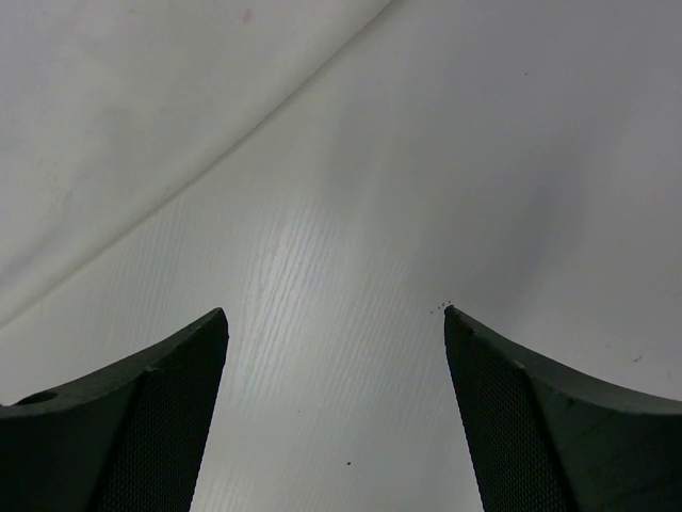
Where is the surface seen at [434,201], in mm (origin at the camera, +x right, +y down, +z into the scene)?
(57, -34, 251)

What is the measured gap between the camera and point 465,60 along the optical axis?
0.24m

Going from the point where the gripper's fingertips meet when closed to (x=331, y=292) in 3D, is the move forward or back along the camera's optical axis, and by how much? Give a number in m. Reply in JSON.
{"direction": "forward", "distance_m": 0.123}

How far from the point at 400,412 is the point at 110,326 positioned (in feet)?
0.75

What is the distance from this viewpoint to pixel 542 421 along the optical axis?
0.252ft

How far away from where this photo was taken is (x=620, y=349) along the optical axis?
23.0 cm

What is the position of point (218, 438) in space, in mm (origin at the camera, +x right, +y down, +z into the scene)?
(-87, 132, 302)

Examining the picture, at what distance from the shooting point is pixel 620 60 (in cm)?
22.1

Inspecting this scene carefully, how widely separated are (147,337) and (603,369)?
30.4cm

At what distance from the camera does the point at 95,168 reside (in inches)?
12.36

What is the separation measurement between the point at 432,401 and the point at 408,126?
0.17m

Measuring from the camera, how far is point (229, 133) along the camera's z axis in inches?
11.12

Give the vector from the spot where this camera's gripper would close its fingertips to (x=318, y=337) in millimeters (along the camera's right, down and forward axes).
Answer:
(-12, 32, 127)

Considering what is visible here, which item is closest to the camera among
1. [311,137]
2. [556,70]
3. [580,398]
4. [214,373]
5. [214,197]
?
[580,398]

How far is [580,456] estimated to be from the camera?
0.214 feet

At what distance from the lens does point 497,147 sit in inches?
9.44

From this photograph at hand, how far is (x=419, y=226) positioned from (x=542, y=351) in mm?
102

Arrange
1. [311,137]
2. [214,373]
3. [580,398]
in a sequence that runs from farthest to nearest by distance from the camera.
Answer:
[311,137] > [214,373] > [580,398]

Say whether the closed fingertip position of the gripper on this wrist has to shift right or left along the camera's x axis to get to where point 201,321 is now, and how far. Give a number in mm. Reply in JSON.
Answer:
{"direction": "left", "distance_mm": 41}

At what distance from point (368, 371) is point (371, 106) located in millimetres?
167

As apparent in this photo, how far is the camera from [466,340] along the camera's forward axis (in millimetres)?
122

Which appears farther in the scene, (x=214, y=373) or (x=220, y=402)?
(x=220, y=402)

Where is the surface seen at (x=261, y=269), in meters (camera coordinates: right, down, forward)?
(-0.053, 0.008, 0.284)

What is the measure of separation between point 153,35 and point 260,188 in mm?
137

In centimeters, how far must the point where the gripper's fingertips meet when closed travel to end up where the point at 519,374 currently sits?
7.4

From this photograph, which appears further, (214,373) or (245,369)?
(245,369)
